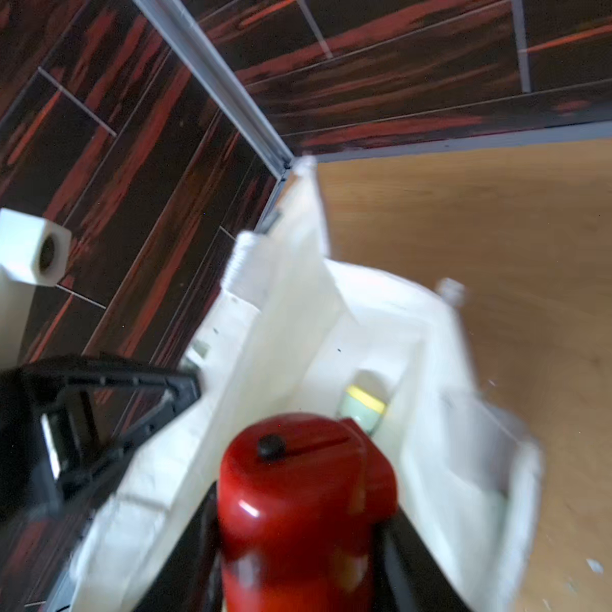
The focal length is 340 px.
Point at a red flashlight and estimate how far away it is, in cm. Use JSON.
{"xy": [304, 478], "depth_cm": 7.2}
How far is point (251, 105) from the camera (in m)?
0.62
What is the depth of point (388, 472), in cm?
7.9
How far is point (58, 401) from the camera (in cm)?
16.3
